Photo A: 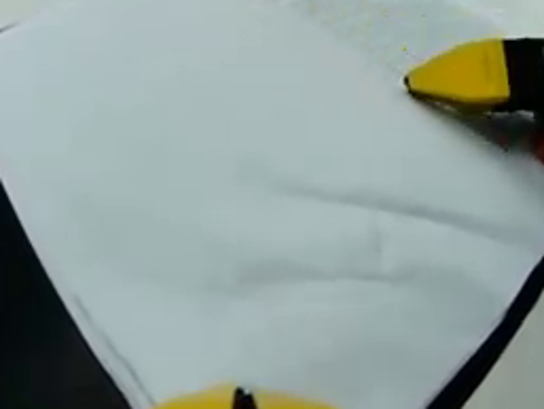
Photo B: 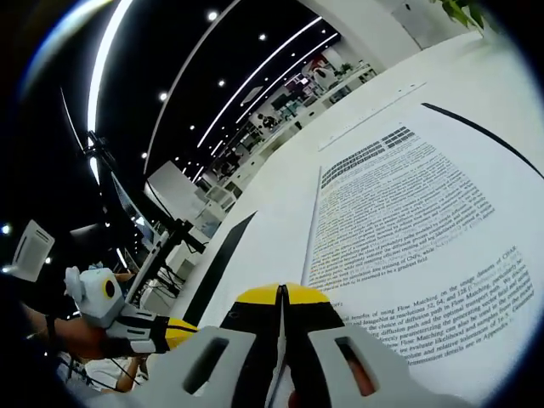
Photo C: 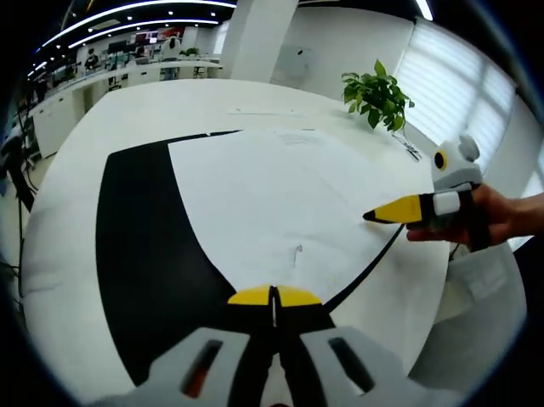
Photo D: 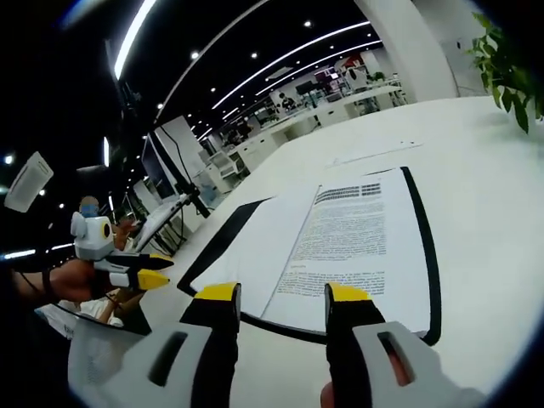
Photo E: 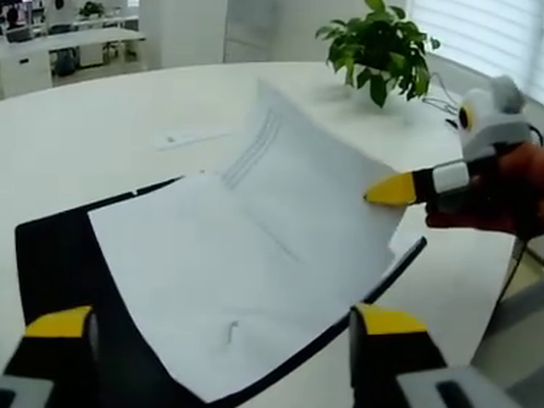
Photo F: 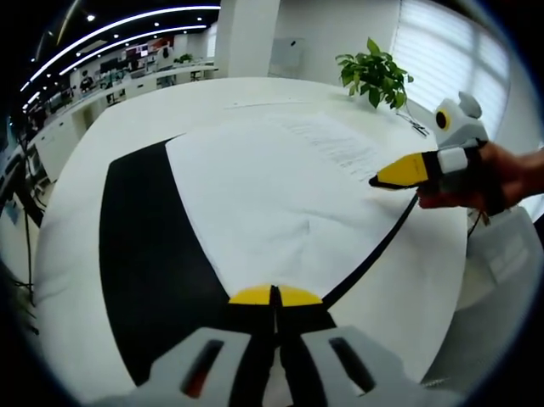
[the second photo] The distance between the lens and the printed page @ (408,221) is 8.9 centimetres.
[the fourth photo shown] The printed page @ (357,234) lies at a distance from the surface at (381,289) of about 9.3 centimetres.
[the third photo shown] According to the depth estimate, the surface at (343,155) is 35.8 centimetres from the camera.
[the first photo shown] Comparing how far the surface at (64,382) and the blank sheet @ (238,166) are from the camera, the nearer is the surface at (64,382).
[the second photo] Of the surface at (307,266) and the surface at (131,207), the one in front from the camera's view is the surface at (307,266).
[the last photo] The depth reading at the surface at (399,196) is 20.9 centimetres.
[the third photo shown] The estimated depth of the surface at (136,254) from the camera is 12.2 centimetres.
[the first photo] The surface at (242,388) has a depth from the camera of 12.4 centimetres.
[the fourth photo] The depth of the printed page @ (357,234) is 22.6 centimetres.
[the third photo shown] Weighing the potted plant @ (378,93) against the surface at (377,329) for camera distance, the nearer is the surface at (377,329).
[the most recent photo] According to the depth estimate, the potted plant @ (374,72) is 56.3 centimetres from the camera.
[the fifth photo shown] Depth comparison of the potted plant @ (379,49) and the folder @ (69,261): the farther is the potted plant.
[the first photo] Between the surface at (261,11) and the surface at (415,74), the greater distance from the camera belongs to the surface at (261,11).
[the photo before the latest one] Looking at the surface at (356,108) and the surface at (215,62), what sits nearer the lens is the surface at (356,108).
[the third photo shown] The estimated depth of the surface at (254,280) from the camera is 13.8 centimetres.
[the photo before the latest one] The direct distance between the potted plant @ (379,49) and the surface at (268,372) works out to 89.4 centimetres.
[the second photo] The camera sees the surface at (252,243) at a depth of 26.7 centimetres.
